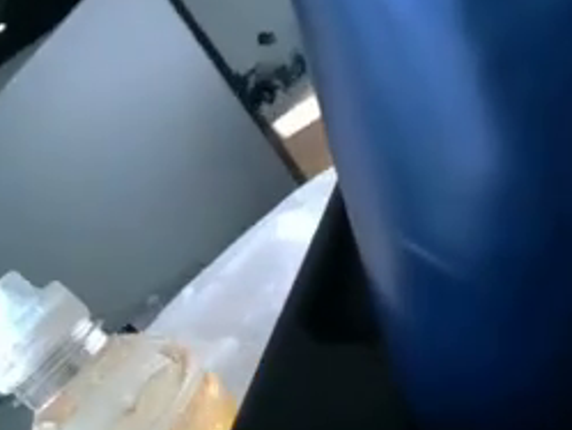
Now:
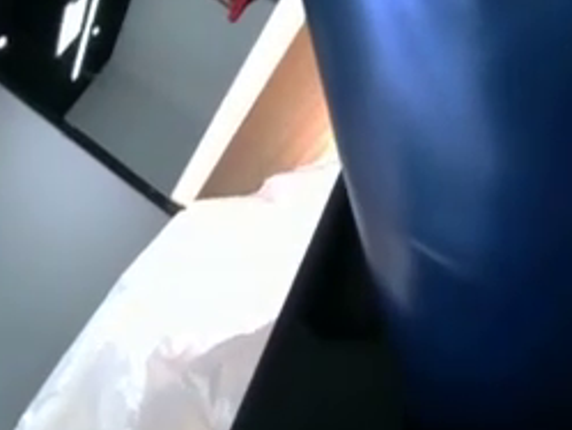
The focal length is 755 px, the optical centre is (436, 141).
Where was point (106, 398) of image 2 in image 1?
[256, 295]
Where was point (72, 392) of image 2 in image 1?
[230, 280]
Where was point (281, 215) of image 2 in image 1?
hidden
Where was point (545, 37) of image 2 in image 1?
on the gripper
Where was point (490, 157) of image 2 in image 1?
on the gripper
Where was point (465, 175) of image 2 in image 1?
on the gripper
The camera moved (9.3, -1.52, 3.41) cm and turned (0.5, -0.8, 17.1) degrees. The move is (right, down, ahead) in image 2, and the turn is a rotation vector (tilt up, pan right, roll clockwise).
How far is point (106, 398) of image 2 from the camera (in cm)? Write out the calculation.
In image 1: (256, 295)
Lens distortion: small
Without the rotation = (256, 295) rotated by (-0.5, 0.8, -17.1) degrees = (321, 346)
Shift in x = 321 - 106 = 215 px
Pixels from centre = 321 - 436 = -115 px
Depth = (focal length × move right - pixels from centre × move ahead) / shift = (755 × 9.3 - (-115) × 3.41) / 215 = (7021.5 - (-392.15)) / 215 = 7413.65 / 215 = 34.5 cm
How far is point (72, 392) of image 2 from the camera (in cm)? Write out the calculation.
In image 1: (230, 280)
Lens distortion: small
Without the rotation = (230, 280) rotated by (-0.5, 0.8, -17.1) degrees = (292, 339)
Shift in x = 292 - 72 = 220 px
Pixels from centre = 292 - 436 = -144 px
Depth = (focal length × move right - pixels from centre × move ahead) / shift = (755 × 9.3 - (-144) × 3.41) / 220 = (7021.5 - (-491.04)) / 220 = 7512.54 / 220 = 34.1 cm
